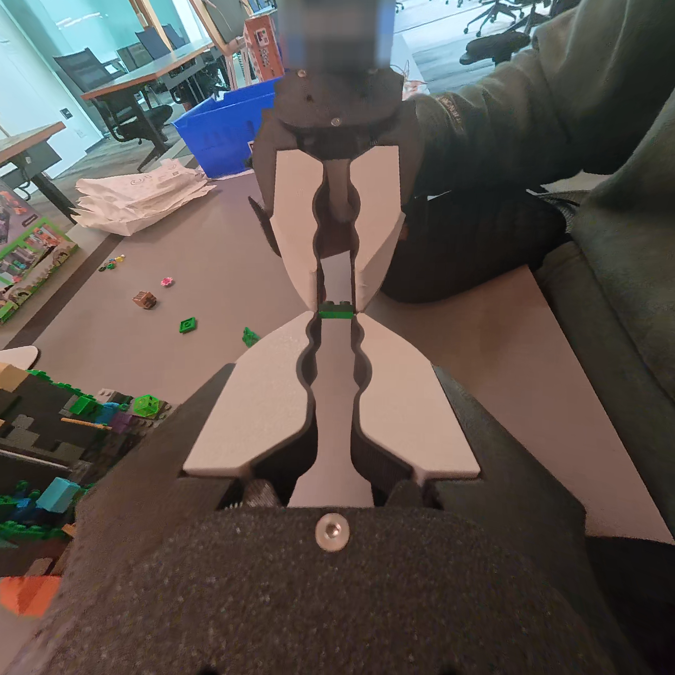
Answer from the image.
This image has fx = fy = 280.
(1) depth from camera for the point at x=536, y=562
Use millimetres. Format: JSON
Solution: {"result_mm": 49}
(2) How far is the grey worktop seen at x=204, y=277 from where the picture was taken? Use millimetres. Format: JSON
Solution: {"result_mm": 358}
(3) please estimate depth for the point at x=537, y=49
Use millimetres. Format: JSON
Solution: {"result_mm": 249}
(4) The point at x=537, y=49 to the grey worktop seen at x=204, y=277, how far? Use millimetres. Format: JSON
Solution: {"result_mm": 402}
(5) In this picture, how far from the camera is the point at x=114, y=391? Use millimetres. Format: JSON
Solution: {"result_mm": 248}
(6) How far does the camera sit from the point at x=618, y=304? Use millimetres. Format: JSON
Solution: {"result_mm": 170}
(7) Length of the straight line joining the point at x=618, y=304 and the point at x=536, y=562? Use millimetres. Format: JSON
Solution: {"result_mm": 190}
